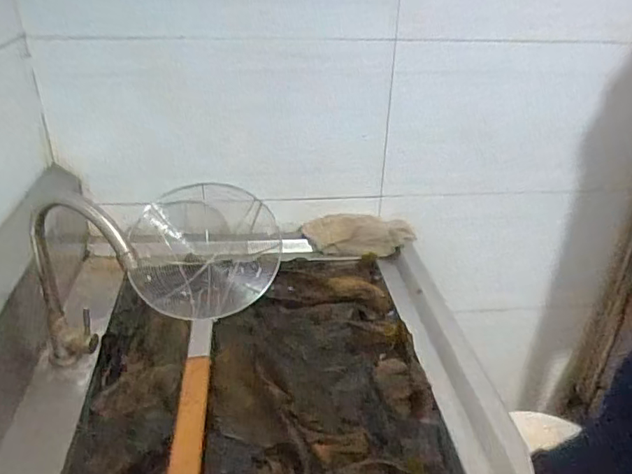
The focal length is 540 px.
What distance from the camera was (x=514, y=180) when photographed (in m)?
1.190

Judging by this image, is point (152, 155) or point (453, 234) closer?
point (152, 155)

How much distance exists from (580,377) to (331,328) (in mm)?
895

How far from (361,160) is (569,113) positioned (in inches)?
18.92

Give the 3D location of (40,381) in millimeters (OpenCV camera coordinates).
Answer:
(-365, 191, 722)

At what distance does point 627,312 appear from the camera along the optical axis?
1.269m

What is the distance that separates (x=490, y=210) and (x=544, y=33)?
34.9 cm

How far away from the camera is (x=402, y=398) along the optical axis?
0.717 meters

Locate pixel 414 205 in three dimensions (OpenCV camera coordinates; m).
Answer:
(0.202, -0.065, 1.112)

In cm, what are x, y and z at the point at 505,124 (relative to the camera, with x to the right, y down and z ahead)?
(38.4, -22.8, 110.6)

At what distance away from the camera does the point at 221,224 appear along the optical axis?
1.029 meters

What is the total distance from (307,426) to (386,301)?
287 mm

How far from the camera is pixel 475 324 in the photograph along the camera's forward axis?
1.293 m

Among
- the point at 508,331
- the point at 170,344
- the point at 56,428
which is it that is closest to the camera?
the point at 56,428

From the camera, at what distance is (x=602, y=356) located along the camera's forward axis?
53.63 inches

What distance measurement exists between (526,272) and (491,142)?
0.320 metres

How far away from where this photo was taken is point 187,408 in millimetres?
672

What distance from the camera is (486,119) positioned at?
108.5 centimetres

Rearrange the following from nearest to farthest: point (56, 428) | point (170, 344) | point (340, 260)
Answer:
point (56, 428), point (170, 344), point (340, 260)

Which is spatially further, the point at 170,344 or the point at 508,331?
the point at 508,331

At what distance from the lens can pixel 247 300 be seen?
877 mm

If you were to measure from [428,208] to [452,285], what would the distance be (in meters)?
0.215

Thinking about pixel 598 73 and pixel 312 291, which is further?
pixel 598 73
